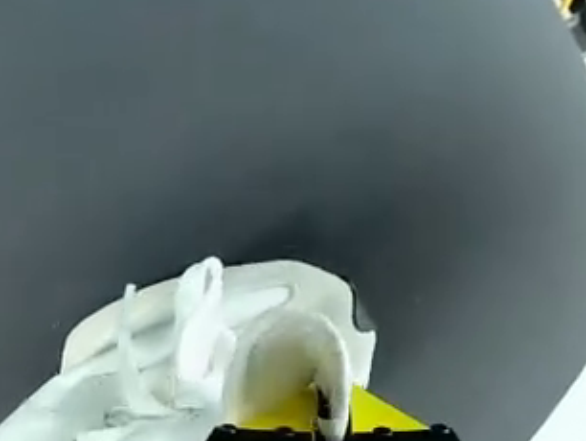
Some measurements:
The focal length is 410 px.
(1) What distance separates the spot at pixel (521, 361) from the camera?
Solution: About 242 mm from the camera.
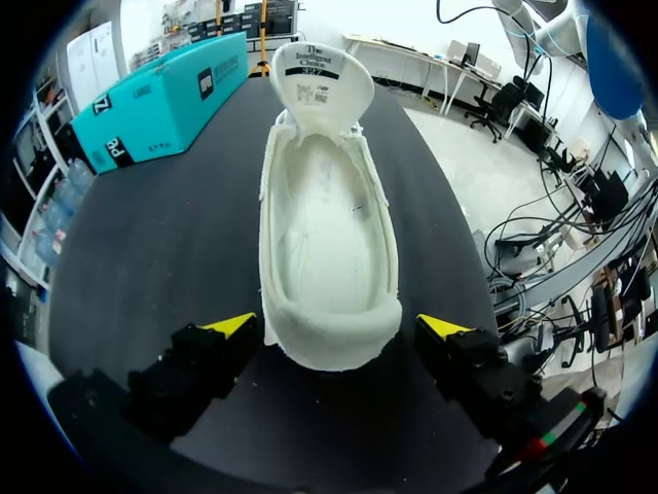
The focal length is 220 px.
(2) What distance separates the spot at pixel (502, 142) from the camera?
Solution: About 2239 mm from the camera.
